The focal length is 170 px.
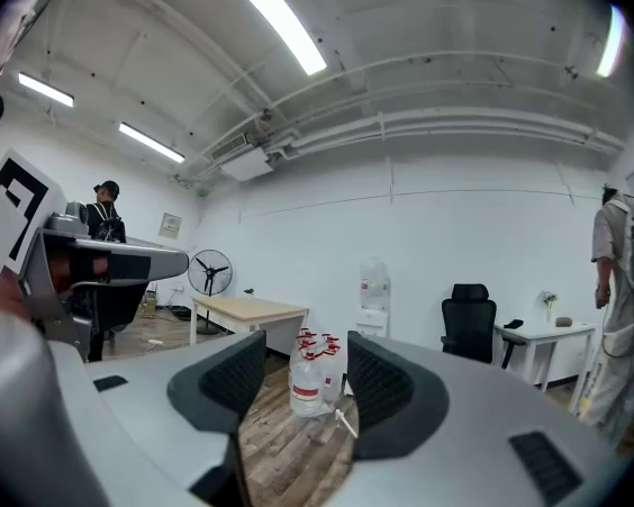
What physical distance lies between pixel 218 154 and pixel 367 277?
267.5cm

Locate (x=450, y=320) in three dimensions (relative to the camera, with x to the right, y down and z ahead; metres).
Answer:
(1.137, 0.575, 1.197)

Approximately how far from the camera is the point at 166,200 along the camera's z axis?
111.31 inches

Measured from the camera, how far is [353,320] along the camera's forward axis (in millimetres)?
1682

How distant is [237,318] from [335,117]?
285.8 cm

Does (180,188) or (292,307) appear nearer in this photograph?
(292,307)

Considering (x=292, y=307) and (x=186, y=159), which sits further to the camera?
(x=186, y=159)

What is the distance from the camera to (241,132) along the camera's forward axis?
211.9 centimetres

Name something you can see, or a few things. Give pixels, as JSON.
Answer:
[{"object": "white handle", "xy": [342, 417]}]

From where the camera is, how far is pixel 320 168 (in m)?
2.298

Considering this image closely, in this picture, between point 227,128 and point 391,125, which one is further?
point 227,128

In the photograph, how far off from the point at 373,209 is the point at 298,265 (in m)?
1.122

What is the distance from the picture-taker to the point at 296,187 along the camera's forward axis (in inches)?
95.06

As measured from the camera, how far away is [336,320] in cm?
175.9

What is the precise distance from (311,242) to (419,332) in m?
1.524

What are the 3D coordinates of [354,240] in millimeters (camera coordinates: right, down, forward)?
(419, -149, 1864)

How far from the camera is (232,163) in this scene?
2270 mm

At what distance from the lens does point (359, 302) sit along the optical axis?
1.702 m
